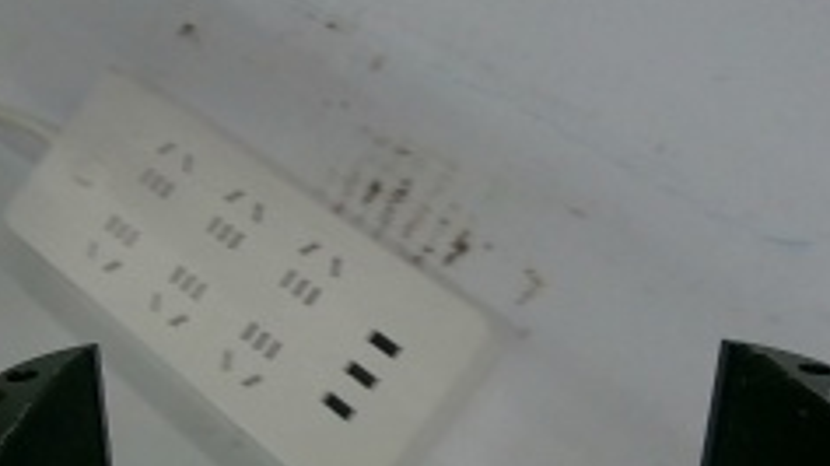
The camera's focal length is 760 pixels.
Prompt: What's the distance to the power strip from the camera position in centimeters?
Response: Roughly 29.9 centimeters

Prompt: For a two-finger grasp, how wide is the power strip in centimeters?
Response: Roughly 8.6 centimeters

